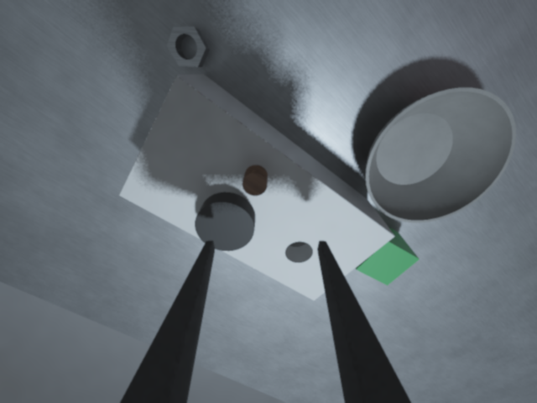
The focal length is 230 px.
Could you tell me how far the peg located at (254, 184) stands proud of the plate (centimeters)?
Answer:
1.6
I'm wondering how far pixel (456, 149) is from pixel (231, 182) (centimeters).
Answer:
20.9
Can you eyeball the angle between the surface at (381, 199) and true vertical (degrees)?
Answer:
25
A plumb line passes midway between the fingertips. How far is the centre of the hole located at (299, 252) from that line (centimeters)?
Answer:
5.0
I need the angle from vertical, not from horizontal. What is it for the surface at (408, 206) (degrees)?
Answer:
28
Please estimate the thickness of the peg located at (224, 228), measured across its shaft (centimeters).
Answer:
4.5
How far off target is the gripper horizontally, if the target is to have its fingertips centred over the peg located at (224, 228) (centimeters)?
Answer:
3.2
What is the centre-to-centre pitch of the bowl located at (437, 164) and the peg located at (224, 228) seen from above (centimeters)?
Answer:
17.3
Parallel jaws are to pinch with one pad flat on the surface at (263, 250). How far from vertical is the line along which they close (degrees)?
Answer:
0
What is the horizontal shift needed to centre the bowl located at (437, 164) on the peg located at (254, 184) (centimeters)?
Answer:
14.6
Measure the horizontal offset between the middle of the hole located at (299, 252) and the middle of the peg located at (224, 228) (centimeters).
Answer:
7.0
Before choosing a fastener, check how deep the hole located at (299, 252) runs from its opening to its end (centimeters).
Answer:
2.2
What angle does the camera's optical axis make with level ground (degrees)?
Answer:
61
